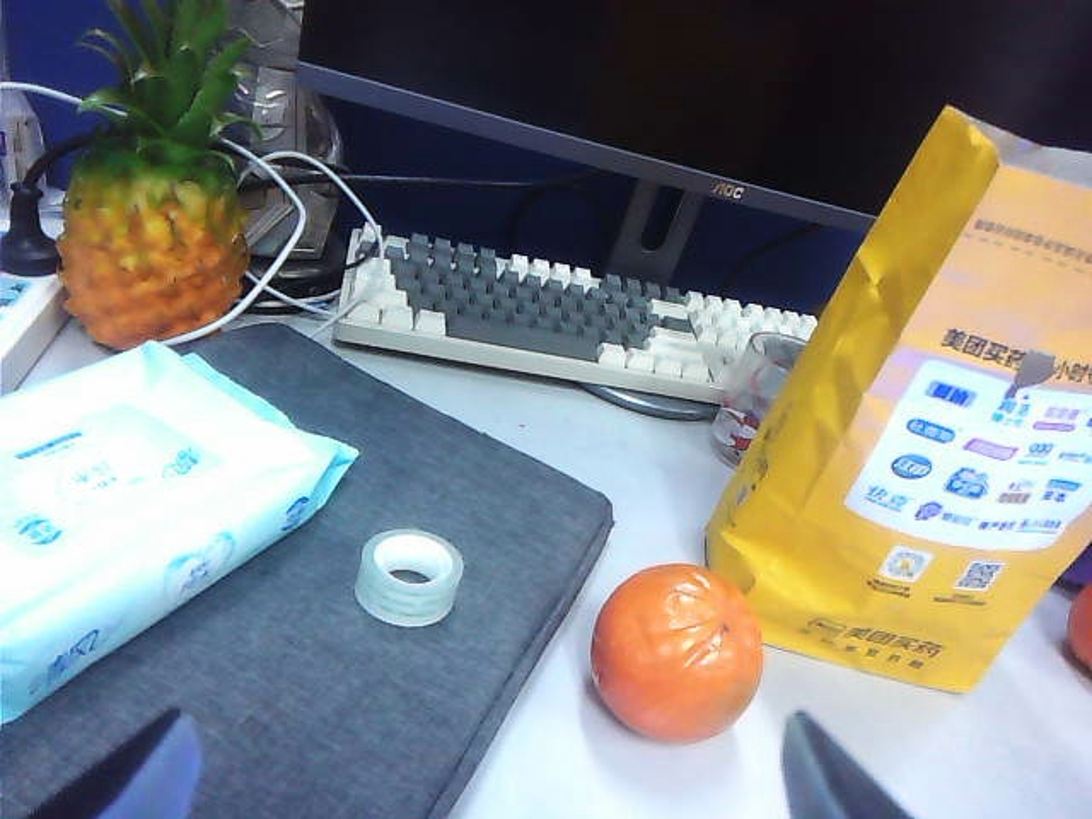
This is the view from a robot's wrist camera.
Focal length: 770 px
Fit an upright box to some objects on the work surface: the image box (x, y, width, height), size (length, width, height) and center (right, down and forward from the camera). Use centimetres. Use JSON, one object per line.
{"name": "orange persimmon fruit", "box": [590, 563, 173, 179], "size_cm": [7.1, 5.1, 7.4], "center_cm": [5.3, 11.8, 34.9]}

